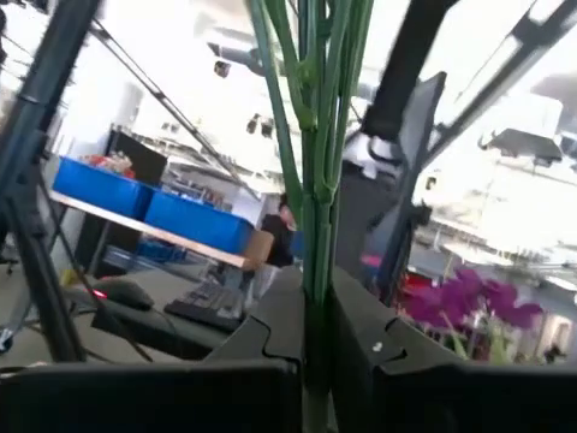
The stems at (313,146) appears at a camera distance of 3.8 inches.
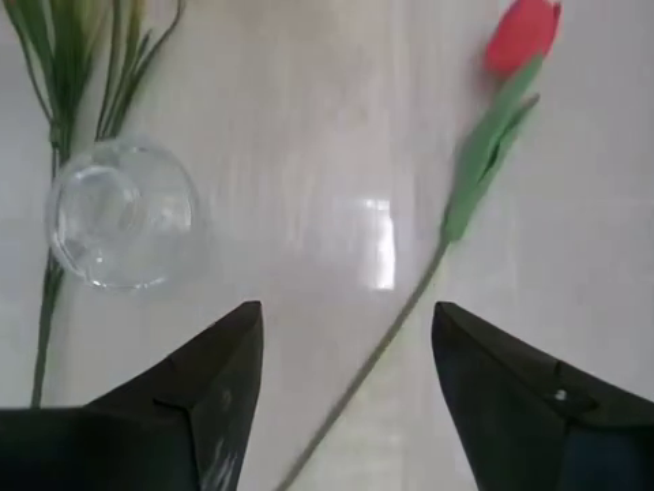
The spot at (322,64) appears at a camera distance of 11.0 inches.
